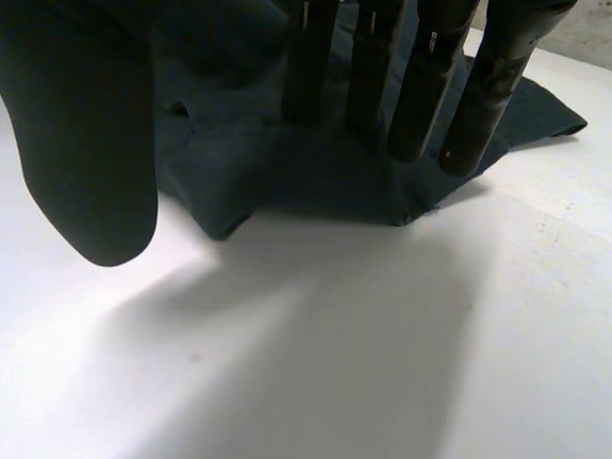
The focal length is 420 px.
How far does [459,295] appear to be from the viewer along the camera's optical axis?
163 mm

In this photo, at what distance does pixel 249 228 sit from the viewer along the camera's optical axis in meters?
0.177

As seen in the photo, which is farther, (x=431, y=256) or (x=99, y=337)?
(x=431, y=256)

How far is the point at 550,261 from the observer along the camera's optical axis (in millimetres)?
186

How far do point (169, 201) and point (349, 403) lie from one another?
11.4cm

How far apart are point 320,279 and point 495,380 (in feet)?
0.223

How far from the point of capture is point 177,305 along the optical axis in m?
0.146

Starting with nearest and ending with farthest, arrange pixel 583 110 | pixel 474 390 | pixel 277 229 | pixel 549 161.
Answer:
pixel 474 390 < pixel 277 229 < pixel 549 161 < pixel 583 110

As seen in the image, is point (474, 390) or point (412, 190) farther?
point (412, 190)

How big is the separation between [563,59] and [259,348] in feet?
2.254

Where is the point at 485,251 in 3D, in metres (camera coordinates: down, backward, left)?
(0.010, -0.185, -0.079)

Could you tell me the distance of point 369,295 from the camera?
15.8 cm

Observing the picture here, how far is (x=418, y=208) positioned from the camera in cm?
20.1

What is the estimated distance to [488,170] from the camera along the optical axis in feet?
0.805

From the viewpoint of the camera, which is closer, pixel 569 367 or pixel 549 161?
pixel 569 367

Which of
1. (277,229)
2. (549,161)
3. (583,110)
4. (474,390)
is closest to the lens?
(474,390)

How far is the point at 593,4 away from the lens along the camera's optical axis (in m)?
0.585

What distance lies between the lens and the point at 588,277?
18.2 cm

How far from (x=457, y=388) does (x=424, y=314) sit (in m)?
0.028

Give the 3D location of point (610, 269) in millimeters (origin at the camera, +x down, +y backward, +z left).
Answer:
(18, -188, -138)

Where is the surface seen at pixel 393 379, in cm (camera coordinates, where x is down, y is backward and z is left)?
(4.7, -13.3, -2.8)

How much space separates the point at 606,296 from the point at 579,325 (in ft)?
0.088

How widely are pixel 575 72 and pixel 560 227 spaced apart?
46.4 centimetres
